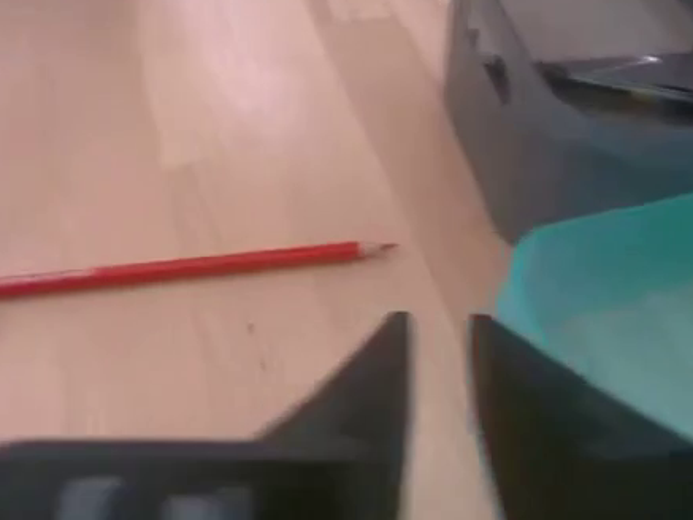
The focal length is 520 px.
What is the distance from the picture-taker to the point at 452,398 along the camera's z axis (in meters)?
0.186

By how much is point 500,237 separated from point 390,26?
15.3cm

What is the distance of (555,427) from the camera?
0.061m

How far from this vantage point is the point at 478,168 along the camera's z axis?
23.2 centimetres

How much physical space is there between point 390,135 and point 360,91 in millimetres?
35

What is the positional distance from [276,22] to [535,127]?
0.191 metres

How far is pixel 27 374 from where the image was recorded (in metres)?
0.189

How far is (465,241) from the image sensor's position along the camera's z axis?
0.222 m

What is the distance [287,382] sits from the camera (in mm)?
188

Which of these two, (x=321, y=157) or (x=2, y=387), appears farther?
(x=321, y=157)

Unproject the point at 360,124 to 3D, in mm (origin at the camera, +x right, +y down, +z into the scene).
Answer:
(8, -67, 256)

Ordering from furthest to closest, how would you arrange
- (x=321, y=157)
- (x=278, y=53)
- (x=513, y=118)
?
1. (x=278, y=53)
2. (x=321, y=157)
3. (x=513, y=118)

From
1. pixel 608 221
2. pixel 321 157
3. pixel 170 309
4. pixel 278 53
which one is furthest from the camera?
pixel 278 53

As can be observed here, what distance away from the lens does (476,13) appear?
0.202m

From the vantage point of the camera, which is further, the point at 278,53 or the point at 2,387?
the point at 278,53

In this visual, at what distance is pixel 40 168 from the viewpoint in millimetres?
238

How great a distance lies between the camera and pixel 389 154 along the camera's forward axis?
9.71 inches

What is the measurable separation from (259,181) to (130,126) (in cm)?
7.1

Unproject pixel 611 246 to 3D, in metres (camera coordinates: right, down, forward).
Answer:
(0.089, -0.005, 0.165)

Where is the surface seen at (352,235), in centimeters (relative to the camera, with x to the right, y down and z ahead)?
(0.3, -1.1, 22.2)

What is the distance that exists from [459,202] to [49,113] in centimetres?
19.8

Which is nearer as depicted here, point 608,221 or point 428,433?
point 608,221

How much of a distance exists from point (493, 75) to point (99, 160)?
17.6 centimetres
